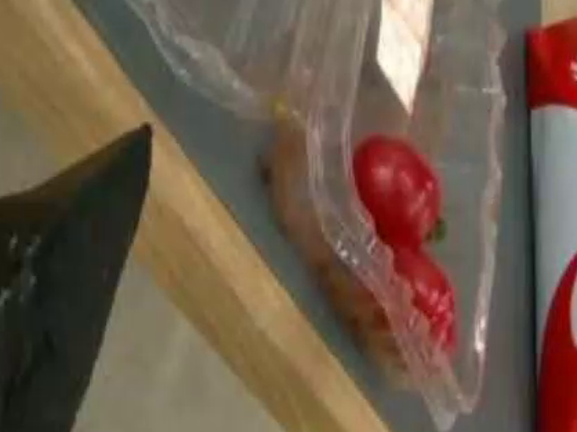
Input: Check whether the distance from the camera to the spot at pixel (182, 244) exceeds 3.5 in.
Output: Yes.
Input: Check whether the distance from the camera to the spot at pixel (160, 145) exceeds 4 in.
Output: Yes.
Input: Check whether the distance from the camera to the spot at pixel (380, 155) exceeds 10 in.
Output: No.
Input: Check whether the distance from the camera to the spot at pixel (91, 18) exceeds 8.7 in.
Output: No.
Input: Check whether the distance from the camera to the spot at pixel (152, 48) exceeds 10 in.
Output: No.
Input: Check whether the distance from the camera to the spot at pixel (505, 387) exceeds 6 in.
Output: Yes.
